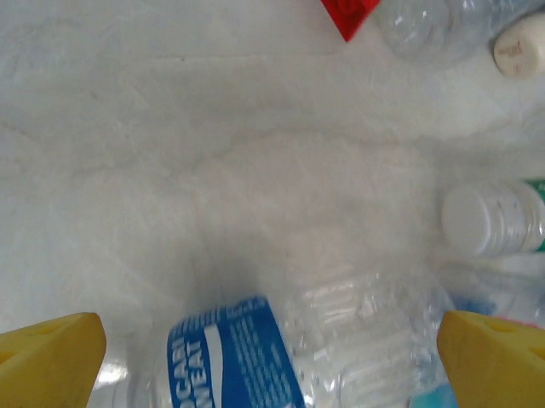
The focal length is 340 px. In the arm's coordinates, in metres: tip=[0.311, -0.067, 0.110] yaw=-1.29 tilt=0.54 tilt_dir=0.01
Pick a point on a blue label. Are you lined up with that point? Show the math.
Blue label: at (227, 357)
Spot straight below the gripper: (243, 279)
Offset right in the picture ≈ -0.011 m
Offset up in the picture ≈ -0.020 m
Picture right, in the arm's axes = (cos(yaw), sin(yaw)) = (cos(-1.29), sin(-1.29)) = (0.277, -0.961)
Picture up, in the arm's axes = (-sin(yaw), cos(yaw)) = (0.961, 0.277)
Move = offset right * picture right + offset up * picture up = -0.011 * (0.277, -0.961) + (-0.020) * (0.961, 0.277) = (-0.022, 0.005) m
Target = tip + move = (0.311, -0.067) + (-0.022, 0.005) = (0.289, -0.062) m
Length of the move = sqrt((-0.022)^2 + 0.005^2) = 0.023 m
Lined up (within 0.02 m)? 0.023 >= 0.02, so no
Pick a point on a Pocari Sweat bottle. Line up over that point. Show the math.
Pocari Sweat bottle: at (349, 343)
Spot straight below the gripper: (243, 279)
Offset right in the picture ≈ 0.061 m
Offset up in the picture ≈ -0.038 m
Picture right, in the arm's axes = (cos(yaw), sin(yaw)) = (cos(-1.29), sin(-1.29)) = (0.277, -0.961)
Picture up, in the arm's axes = (-sin(yaw), cos(yaw)) = (0.961, 0.277)
Move = offset right * picture right + offset up * picture up = 0.061 * (0.277, -0.961) + (-0.038) * (0.961, 0.277) = (-0.020, -0.069) m
Target = tip + move = (0.311, -0.067) + (-0.020, -0.069) = (0.291, -0.136) m
Length of the move = sqrt((-0.020)^2 + (-0.069)^2) = 0.072 m
Lined up already (within 0.02 m)? 0.072 >= 0.02, so no
